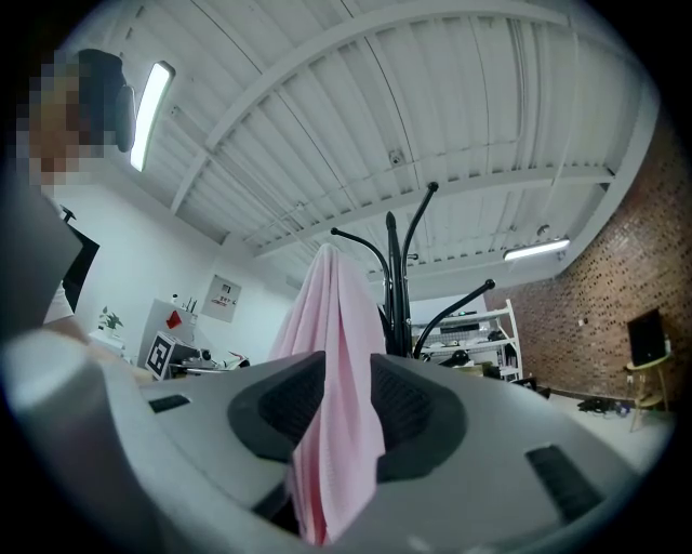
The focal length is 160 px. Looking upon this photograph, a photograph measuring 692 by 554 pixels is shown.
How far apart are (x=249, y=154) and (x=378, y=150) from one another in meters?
1.230

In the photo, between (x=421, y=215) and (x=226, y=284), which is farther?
(x=226, y=284)

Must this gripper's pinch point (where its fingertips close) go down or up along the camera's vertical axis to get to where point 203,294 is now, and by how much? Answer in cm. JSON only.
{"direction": "down", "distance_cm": 22.1}

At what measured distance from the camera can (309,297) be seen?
0.175m

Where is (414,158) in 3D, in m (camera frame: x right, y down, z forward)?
(0.606, -1.049, 1.226)

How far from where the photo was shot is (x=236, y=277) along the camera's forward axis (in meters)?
2.283

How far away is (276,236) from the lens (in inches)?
94.54

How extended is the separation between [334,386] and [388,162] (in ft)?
5.499

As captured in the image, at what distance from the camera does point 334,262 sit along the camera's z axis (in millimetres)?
197

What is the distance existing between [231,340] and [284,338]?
2.645 m

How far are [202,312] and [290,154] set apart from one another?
7.211 ft

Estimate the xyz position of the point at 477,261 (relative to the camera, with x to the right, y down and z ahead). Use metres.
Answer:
(2.223, -0.230, 2.353)

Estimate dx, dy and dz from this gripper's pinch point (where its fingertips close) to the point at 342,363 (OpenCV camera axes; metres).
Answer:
(0.002, 0.029, 0.033)

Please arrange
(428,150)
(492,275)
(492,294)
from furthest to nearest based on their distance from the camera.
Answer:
(492,294)
(492,275)
(428,150)

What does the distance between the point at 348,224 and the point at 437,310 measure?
2729mm

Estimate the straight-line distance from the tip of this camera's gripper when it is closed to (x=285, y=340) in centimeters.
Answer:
8.1

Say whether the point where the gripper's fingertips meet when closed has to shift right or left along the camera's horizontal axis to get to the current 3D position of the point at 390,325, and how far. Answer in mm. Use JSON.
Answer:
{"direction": "right", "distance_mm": 88}

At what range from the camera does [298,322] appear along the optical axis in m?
0.168

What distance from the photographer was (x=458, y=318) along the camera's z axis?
81.91 inches

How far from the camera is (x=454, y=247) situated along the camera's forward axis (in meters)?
2.297

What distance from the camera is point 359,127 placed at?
3.404 feet

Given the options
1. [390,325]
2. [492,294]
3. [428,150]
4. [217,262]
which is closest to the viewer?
[390,325]

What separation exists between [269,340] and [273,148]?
2885mm

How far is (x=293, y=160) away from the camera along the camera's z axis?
132.2cm

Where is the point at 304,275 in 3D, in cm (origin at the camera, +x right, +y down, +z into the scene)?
(-95.9, 1.4, 355.2)

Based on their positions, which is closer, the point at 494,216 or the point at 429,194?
the point at 429,194

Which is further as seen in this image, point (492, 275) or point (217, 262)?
point (492, 275)
